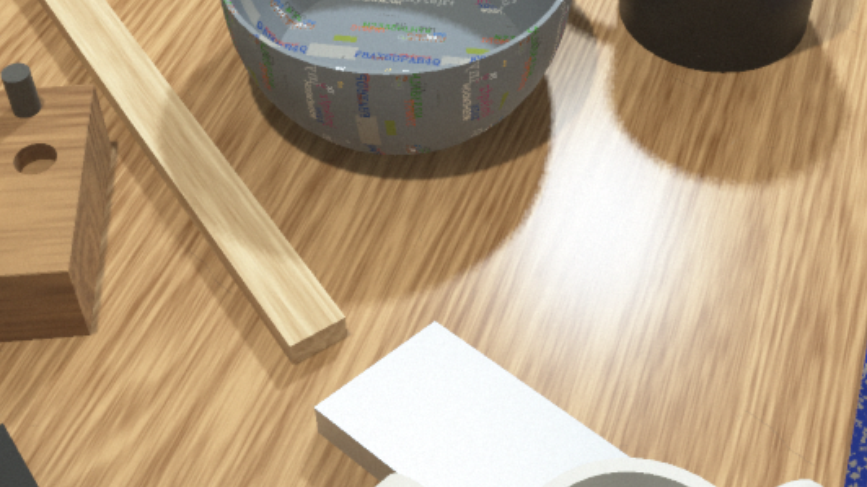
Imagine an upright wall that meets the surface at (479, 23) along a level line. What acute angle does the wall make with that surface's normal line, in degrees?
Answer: approximately 0 degrees
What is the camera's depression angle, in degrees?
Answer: approximately 51 degrees
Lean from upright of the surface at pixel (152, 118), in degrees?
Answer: approximately 90 degrees
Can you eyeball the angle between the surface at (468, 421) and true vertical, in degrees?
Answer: approximately 76 degrees
